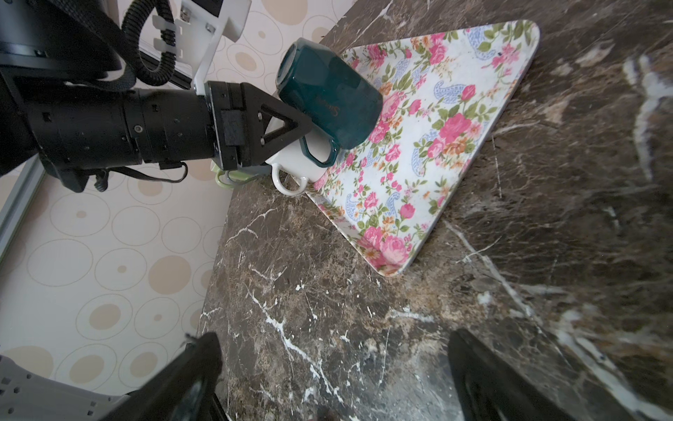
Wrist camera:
Projected onto the approach axis, the distance from the fingertips to the floral tray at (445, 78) comes to 20cm.
With respect to the fingers, the white cup is located on the left.
The sideways and vertical offset from the gripper's axis to the floral tray is 11cm right and 9cm up.
Measured from the camera, the white cup is 33cm away.
